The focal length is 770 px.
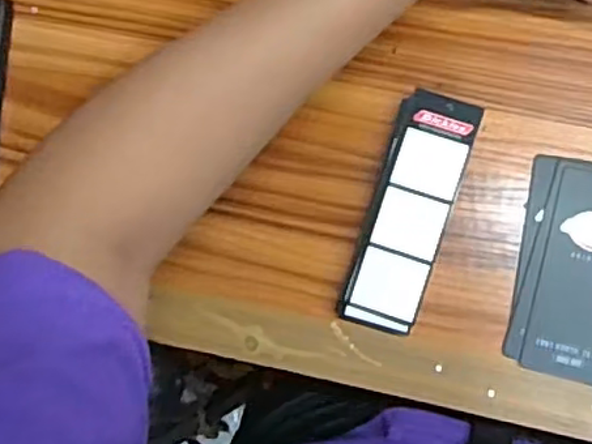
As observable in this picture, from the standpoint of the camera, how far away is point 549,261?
392 mm

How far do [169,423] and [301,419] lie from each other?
0.782 ft

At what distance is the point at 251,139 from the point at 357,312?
11.8 cm

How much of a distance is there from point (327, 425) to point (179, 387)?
24.6 cm

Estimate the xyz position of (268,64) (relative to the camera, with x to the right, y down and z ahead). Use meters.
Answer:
(-0.010, -0.065, 0.323)

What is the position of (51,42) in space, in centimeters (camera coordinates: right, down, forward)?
(-14.0, -10.6, 47.6)

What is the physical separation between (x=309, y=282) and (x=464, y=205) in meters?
0.095

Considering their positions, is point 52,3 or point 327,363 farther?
point 52,3

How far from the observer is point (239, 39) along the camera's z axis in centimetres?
31.9

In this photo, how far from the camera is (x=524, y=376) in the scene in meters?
0.393

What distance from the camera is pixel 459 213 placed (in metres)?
0.406

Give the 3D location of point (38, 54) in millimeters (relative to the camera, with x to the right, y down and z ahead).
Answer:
(-147, -98, 475)

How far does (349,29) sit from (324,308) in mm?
154

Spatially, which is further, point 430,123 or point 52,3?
point 52,3

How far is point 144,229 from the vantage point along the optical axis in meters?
0.323

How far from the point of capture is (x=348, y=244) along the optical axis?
1.375ft

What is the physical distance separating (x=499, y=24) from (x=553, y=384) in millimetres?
197

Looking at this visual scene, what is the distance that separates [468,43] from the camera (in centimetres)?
41.5

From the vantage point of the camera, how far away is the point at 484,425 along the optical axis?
0.457 metres

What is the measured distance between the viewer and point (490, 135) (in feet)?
1.343
